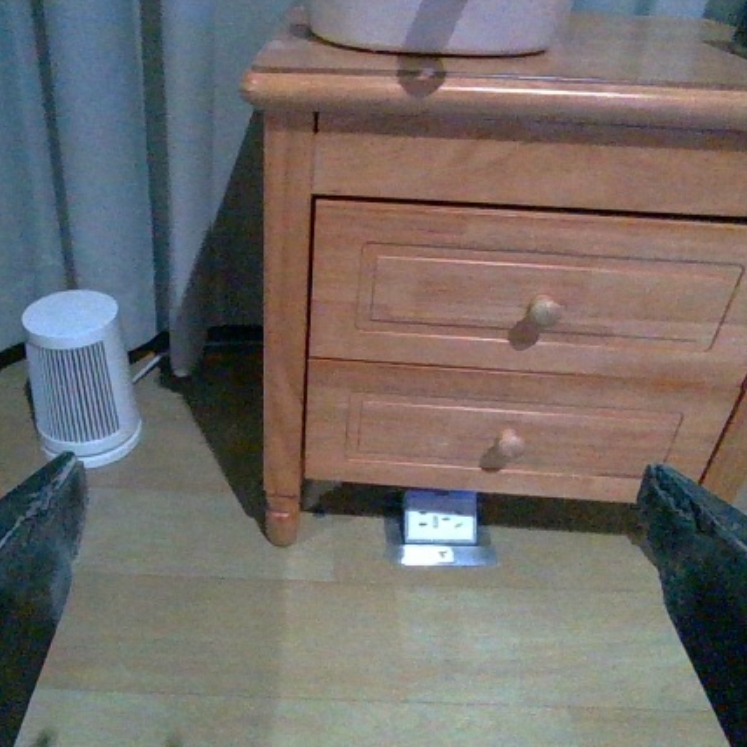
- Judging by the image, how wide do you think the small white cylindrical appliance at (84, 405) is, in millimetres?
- 115 millimetres
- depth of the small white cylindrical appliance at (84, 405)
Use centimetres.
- 83.4 centimetres
